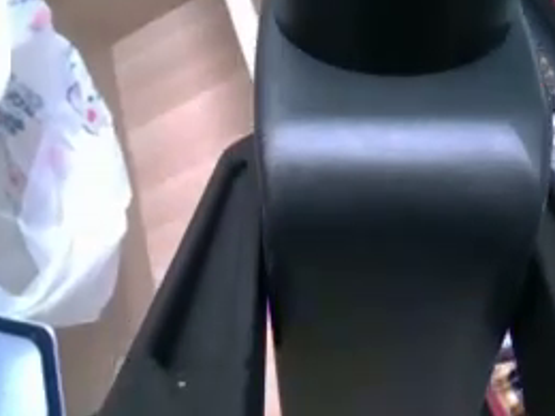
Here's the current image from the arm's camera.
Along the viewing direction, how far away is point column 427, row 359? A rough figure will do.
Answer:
10cm
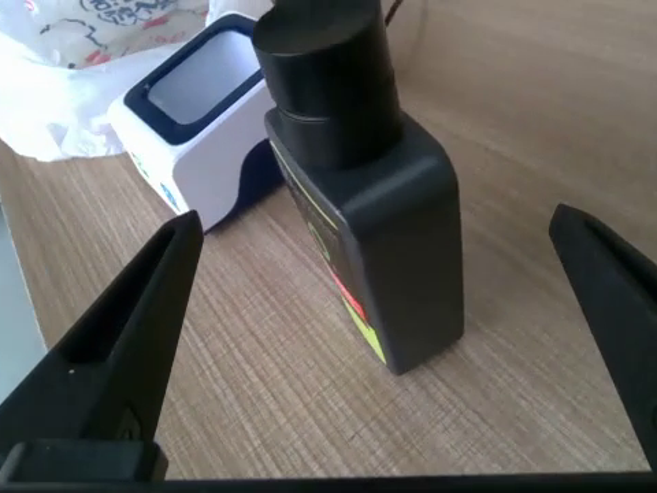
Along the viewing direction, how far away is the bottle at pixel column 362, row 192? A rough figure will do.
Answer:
11cm
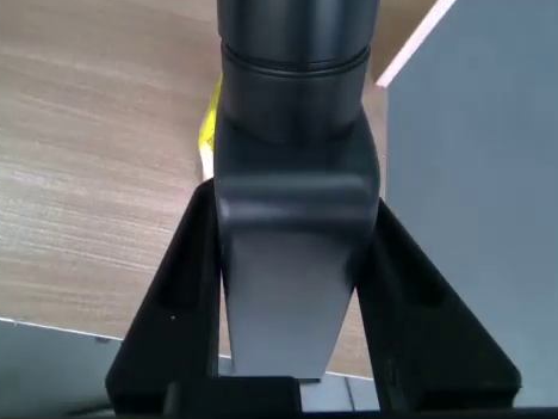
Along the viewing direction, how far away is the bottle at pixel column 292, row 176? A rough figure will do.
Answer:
8cm
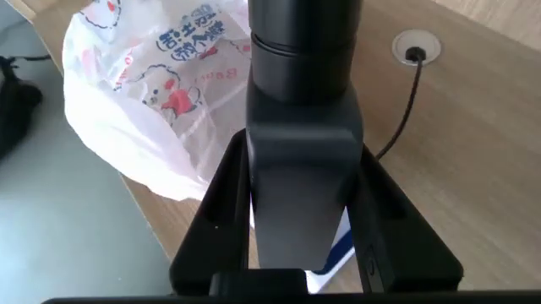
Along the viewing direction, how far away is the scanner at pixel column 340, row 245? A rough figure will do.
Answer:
22cm
